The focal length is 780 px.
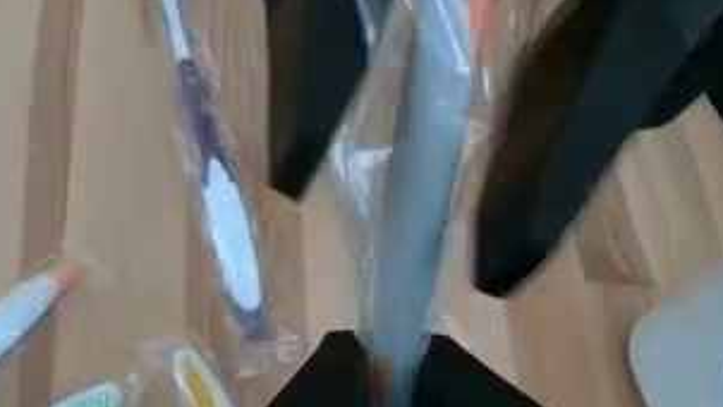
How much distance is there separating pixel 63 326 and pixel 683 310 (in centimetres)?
23.3

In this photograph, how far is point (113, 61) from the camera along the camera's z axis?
12.26 inches

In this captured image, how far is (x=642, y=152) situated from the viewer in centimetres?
40.5

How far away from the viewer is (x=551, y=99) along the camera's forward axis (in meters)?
0.10

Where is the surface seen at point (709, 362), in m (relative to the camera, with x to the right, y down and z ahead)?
(0.131, 0.060, 0.298)

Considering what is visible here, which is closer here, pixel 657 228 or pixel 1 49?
pixel 1 49

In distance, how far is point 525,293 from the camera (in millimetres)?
336

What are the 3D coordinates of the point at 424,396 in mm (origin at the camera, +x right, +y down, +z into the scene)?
(7, 23, 91)

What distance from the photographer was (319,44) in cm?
8.5

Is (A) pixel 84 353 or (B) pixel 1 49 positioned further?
(B) pixel 1 49

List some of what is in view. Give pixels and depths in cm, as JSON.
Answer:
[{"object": "wrapped orange toothbrush", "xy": [441, 63], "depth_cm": 9.1}]

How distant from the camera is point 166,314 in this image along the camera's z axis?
0.27 meters

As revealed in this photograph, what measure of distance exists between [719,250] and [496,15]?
342 mm

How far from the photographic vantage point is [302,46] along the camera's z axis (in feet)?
0.28

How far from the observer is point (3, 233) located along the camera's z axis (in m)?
0.26

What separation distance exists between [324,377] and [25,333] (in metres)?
0.20

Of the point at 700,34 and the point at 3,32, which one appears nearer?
the point at 700,34
